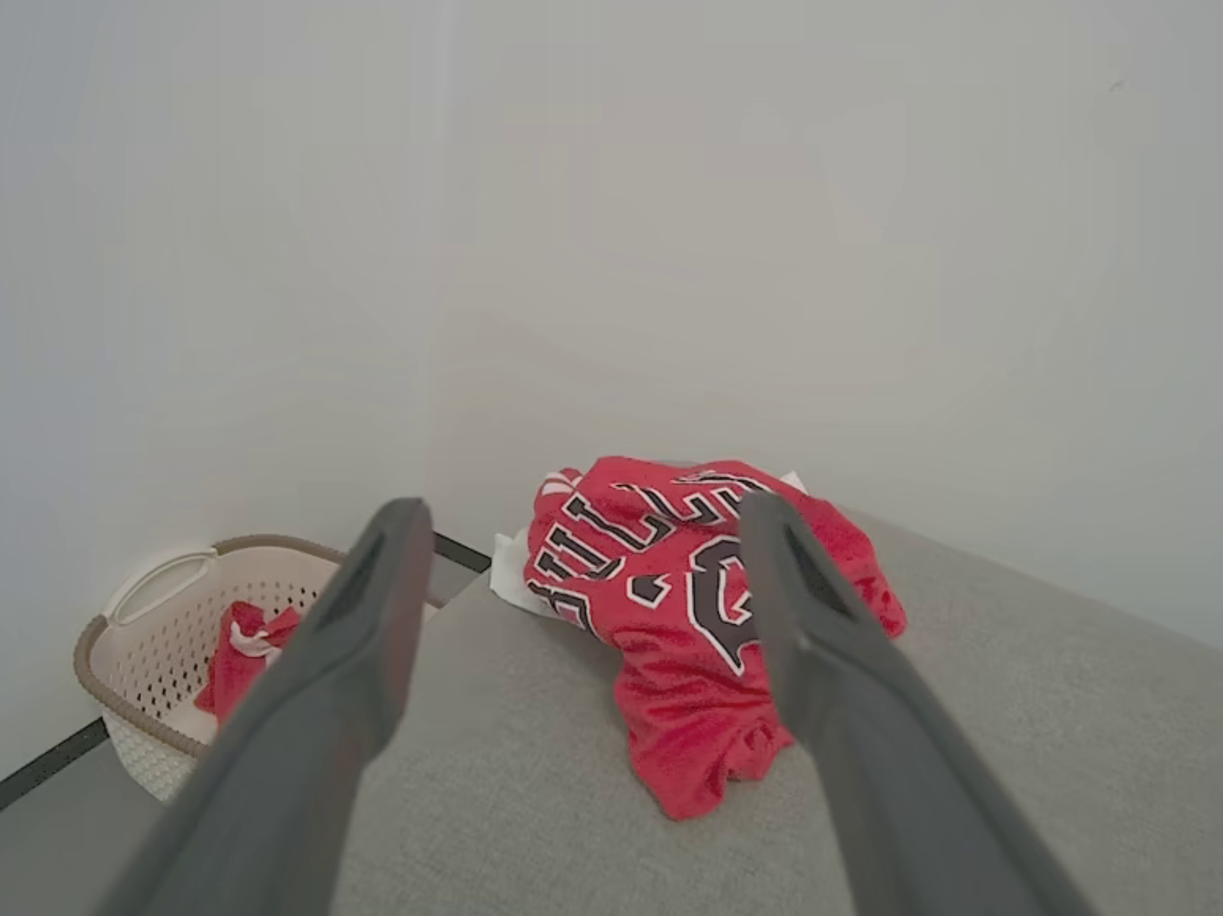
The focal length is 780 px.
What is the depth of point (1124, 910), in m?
0.306
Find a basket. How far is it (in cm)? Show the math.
Pixel: (149, 640)
Endpoints: (111, 737), (258, 535)
Size in pixels = √((258 − 111)² + (737 − 535)²) = 250 px
Real size ≈ 22.8 cm
Distance from the camera = focal length × real size ÷ size in pixels = 780 × 22.8 ÷ 250 = 71.1 cm
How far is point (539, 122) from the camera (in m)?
0.771
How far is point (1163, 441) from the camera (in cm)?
60.6
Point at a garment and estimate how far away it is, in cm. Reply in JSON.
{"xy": [634, 569], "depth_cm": 38.9}
